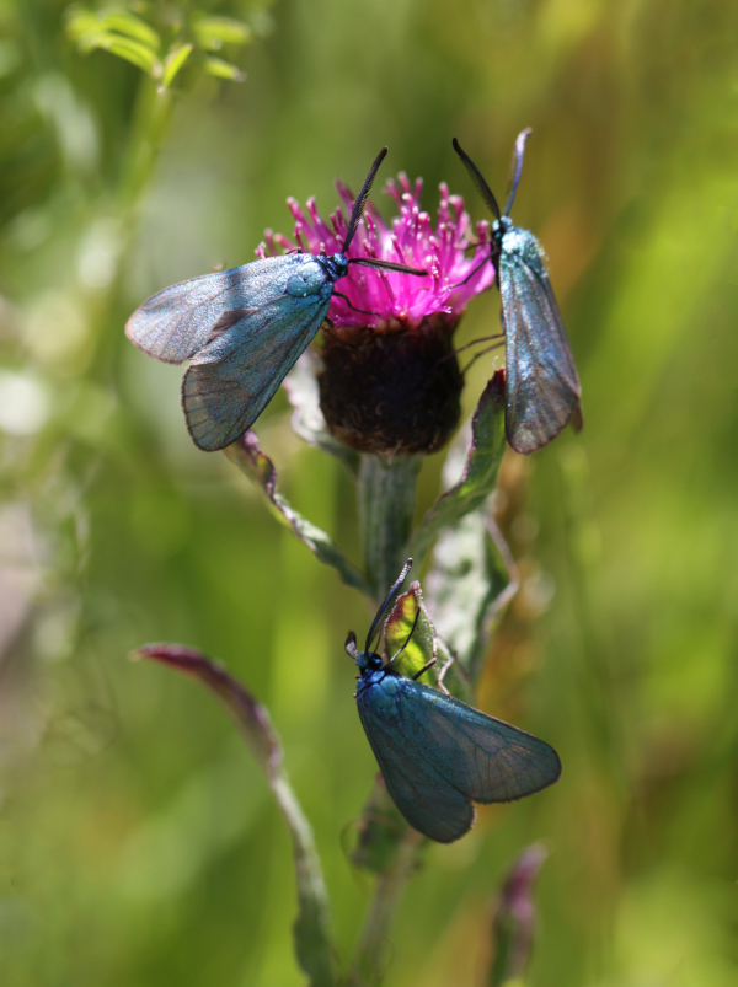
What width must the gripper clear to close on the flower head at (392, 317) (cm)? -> 1.6 cm
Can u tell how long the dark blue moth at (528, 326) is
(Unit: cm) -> 2.2 cm
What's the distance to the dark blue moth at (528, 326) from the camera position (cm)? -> 9.6 cm
